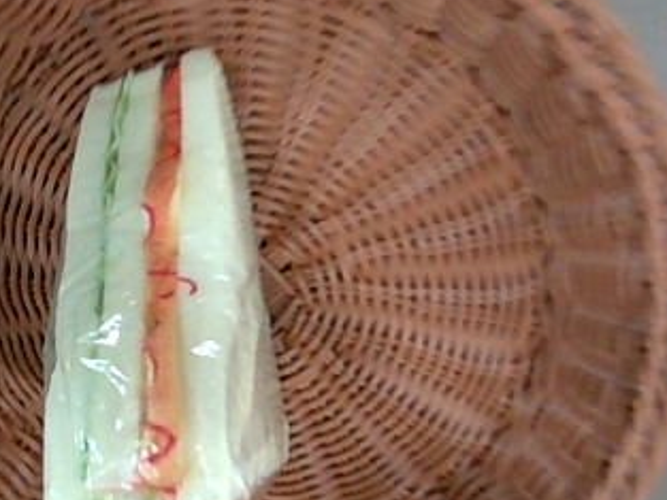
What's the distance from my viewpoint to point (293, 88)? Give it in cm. 28.4 centimeters.
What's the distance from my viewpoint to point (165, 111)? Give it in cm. 25.8 centimeters.
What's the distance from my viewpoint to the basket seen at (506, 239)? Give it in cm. 29.4 centimeters.
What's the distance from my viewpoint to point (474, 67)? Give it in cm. 27.6 centimeters.
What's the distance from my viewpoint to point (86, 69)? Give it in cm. 29.0 centimeters.
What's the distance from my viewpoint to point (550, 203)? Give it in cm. 28.4 centimeters.
